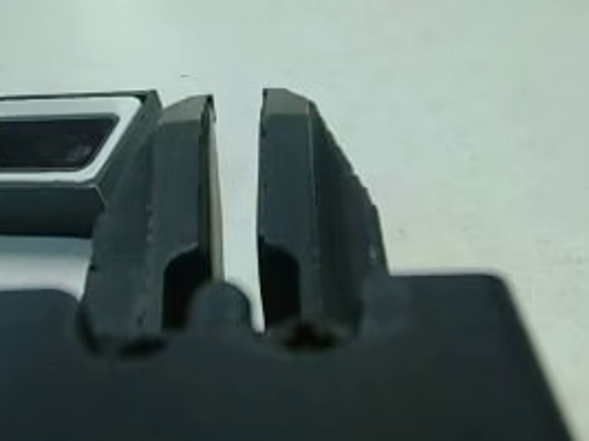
Point x=384, y=71 is how far from the camera?
A. 0.110 metres
B. 0.232 metres
-> B.
what is distance of point x=226, y=38 to the camera
A. 0.183 metres
B. 0.272 metres
-> B.
how far away is point x=482, y=124 from the camera in this shot
A. 0.202 metres
B. 0.124 metres
-> A.
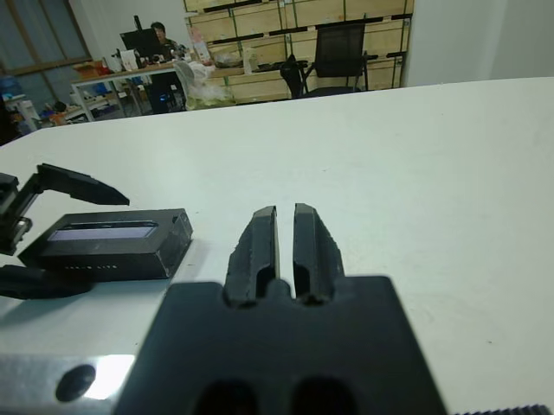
Point x=453, y=328 is how far from the camera?
A. 0.293 metres
B. 0.138 metres
-> B.
what is distance of point x=160, y=33 to the camera
A. 3.051 metres
B. 1.439 metres
-> A.
how far away is point x=409, y=78 from the camera in this shot
A. 9.235 metres
B. 18.574 metres
C. 4.592 metres
D. 2.283 metres
-> D.
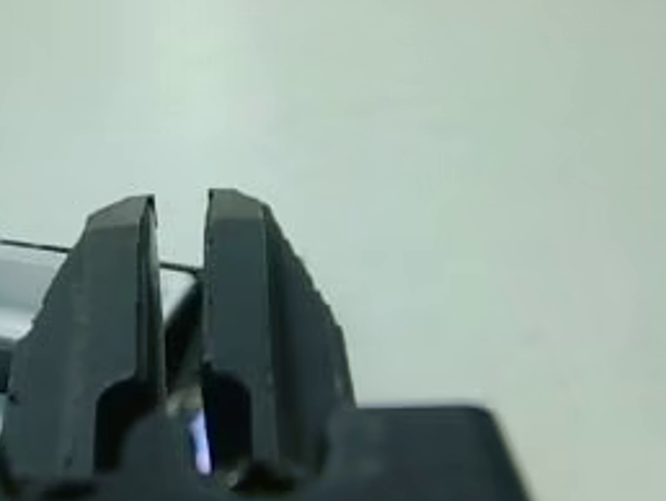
Point x=587, y=176 is how far from the camera?
A. 0.285 metres
B. 0.449 metres
-> A.
what is distance of point x=592, y=316 to the camera
A. 0.227 metres
B. 0.127 metres
-> A.
how far away is point x=83, y=112 from the camera in this shot
A. 0.385 metres
B. 0.209 metres
-> A.
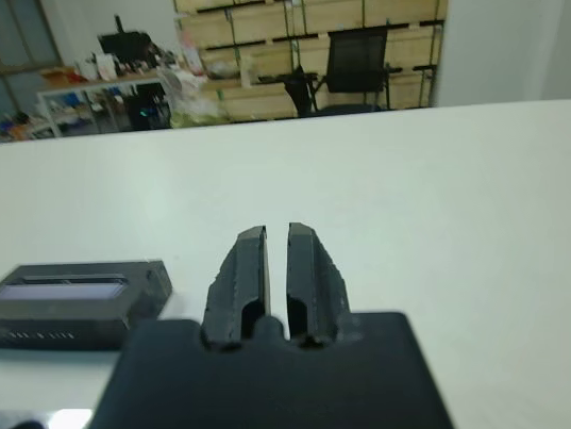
Point x=395, y=48 is how far from the camera?
A. 4.514 metres
B. 8.446 metres
C. 2.413 metres
-> C.
what is distance of point x=537, y=60 to the camera
A. 1.115 metres
B. 6.772 metres
C. 3.711 metres
D. 2.034 metres
-> D.
how far away is point x=307, y=160 from the camera in this shot
A. 0.442 metres
B. 0.762 metres
-> A.
